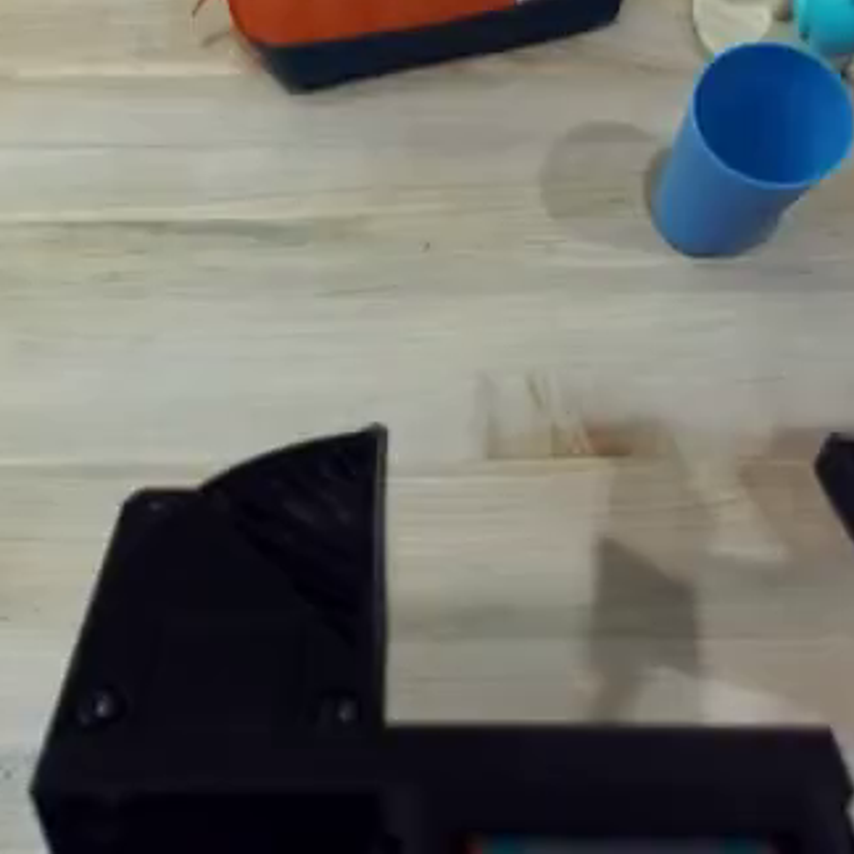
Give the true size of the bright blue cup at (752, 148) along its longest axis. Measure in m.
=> 0.113 m.
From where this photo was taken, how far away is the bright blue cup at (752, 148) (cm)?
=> Close to 50.6 cm.
